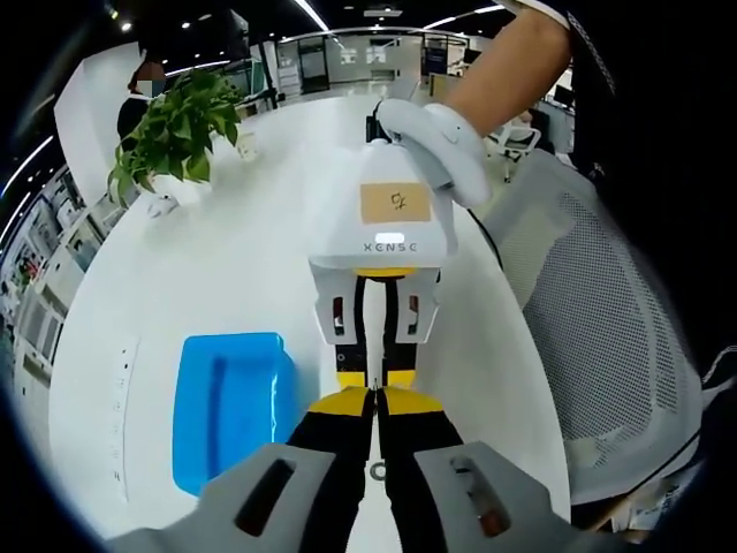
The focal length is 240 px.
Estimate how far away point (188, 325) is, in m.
0.267
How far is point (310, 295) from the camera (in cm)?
29.3
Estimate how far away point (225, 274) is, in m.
0.323
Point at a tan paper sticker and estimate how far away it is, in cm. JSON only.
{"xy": [387, 202], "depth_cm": 8.4}
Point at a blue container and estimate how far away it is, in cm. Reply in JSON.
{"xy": [234, 402], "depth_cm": 20.4}
